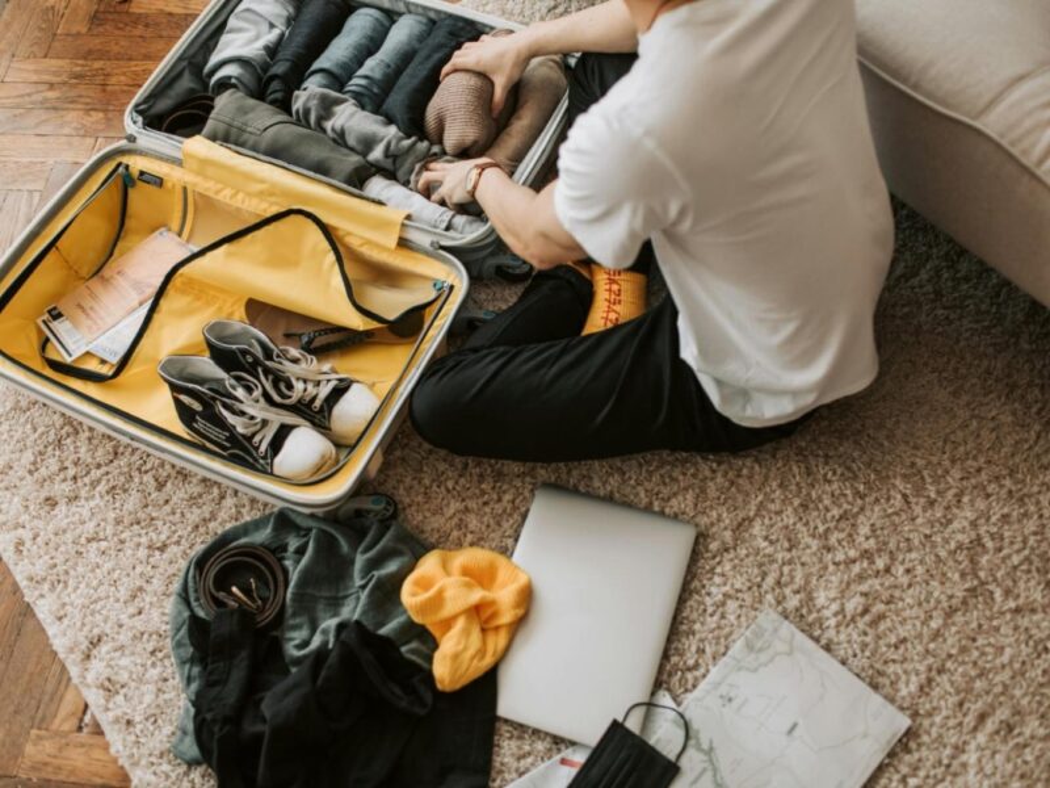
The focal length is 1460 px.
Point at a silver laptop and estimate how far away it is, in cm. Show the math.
Location: (592, 612)
Edges: (558, 733), (618, 507)
Apparent span = √((618 - 558)² + (733 - 507)²) = 234 px
Actual span ≈ 29.9 cm
Distance from the camera = focal length × actual span / apparent span = 1460 × 29.9 / 234 = 186.6 cm
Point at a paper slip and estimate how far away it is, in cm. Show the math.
Location: (112, 294)
Edges: (53, 342), (181, 239)
Apparent span = √((181 - 53)² + (342 - 239)²) = 164 px
Actual span ≈ 23.3 cm
Distance from the camera = focal length × actual span / apparent span = 1460 × 23.3 / 164 = 207.4 cm
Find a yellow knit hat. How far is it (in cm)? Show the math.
Location: (466, 610)
Edges: (462, 686), (470, 548)
Apparent span = √((470 - 462)² + (686 - 548)²) = 138 px
Actual span ≈ 17.5 cm
Distance from the camera = focal length × actual span / apparent span = 1460 × 17.5 / 138 = 185.1 cm
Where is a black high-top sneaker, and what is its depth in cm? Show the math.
Location: (243, 420)
Edges: (158, 367), (324, 470)
Apparent span = √((324 - 158)² + (470 - 367)²) = 195 px
Actual span ≈ 25.5 cm
Distance from the camera = focal length × actual span / apparent span = 1460 × 25.5 / 195 = 190.9 cm
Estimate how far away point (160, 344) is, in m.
2.018
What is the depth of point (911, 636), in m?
1.858
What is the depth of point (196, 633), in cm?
187.2
